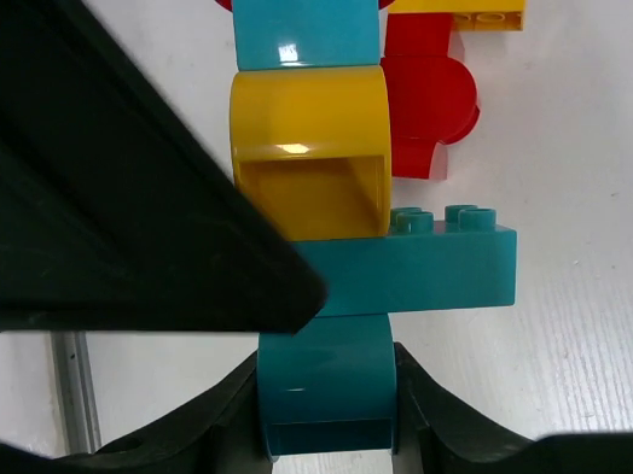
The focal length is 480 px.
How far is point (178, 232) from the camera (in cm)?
8.2
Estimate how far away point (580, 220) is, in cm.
25.9
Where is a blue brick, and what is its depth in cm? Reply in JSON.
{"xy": [280, 33], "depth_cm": 10.1}
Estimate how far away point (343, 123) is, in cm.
9.7
